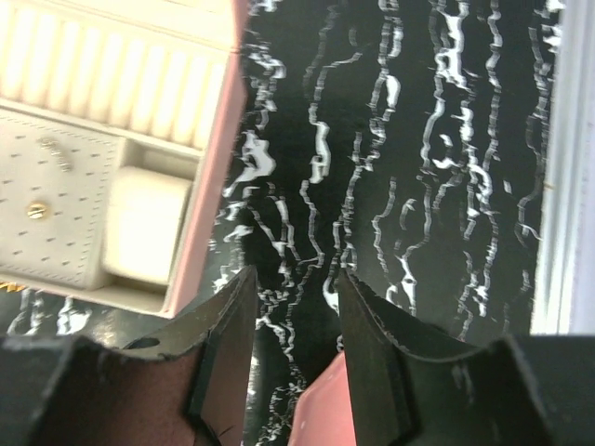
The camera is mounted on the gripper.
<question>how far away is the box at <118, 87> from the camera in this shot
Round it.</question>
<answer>23 cm</answer>
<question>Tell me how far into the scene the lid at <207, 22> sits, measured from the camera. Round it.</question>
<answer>22 cm</answer>
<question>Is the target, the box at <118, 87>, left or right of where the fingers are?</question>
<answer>left</answer>
